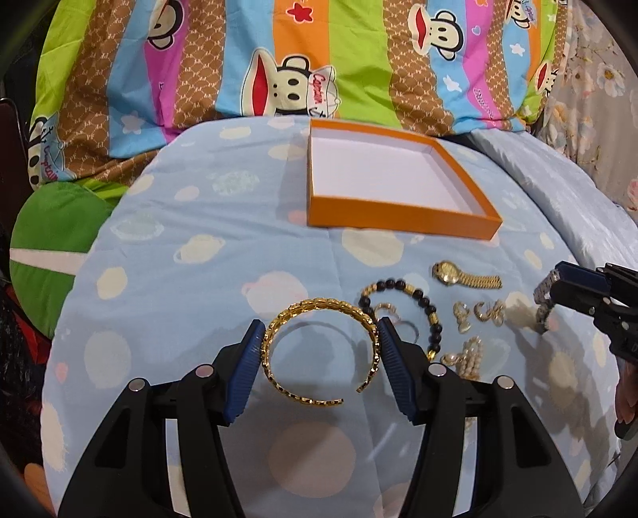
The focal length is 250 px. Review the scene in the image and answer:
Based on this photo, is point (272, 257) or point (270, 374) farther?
point (272, 257)

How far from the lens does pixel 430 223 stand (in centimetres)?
21.4

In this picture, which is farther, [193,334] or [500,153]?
[500,153]

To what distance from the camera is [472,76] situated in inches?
18.96

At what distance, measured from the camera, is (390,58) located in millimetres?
433

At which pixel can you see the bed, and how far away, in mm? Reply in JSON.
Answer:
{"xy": [180, 287], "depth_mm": 163}

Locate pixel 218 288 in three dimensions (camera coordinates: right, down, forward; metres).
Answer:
(-0.072, 0.021, 0.166)

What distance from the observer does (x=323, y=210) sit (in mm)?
201

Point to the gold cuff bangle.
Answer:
(319, 351)

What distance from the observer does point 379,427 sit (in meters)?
0.12

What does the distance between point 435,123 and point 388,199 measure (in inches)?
15.41

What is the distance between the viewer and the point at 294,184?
0.26 meters

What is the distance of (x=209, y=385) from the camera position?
0.07m

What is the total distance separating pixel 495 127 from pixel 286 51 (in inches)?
23.76

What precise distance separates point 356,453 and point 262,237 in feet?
0.57

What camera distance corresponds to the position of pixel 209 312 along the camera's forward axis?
0.505 ft

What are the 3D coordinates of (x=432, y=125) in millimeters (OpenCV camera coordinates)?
(270, -318, 480)

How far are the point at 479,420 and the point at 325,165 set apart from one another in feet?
0.94

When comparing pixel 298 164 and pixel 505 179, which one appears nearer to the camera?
pixel 298 164
